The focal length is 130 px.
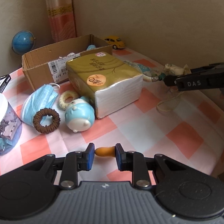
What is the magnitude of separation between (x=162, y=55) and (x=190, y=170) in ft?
1.229

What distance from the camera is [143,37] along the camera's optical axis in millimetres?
375

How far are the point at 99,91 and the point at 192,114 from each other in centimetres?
19.0

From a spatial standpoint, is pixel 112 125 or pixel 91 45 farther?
pixel 91 45

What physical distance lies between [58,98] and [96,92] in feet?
0.393

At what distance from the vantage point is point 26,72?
0.217m

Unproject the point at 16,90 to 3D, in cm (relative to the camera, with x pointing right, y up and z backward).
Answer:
(-27.1, 6.6, -28.8)

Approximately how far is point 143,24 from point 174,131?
1.151ft

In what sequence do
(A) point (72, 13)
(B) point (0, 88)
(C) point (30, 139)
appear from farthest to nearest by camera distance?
(A) point (72, 13) > (B) point (0, 88) > (C) point (30, 139)

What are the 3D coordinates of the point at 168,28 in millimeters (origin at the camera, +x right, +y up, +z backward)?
(163, 236, -282)

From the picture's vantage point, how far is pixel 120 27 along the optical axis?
1.439 feet

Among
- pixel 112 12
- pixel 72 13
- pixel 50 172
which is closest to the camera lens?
pixel 50 172

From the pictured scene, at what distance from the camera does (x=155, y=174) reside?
0.084 metres

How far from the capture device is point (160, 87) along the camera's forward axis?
279 millimetres

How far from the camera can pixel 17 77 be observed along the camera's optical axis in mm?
332

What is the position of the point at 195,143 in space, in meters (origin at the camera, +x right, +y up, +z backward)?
(0.142, -0.051, -0.179)

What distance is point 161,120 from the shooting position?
0.705 feet

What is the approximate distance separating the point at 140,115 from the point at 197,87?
11.1 centimetres

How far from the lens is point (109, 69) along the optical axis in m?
0.213

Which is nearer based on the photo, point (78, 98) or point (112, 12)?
point (78, 98)

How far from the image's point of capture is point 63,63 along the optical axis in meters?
0.257

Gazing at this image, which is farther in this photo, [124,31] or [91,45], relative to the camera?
[124,31]

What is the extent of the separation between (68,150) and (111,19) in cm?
53.0
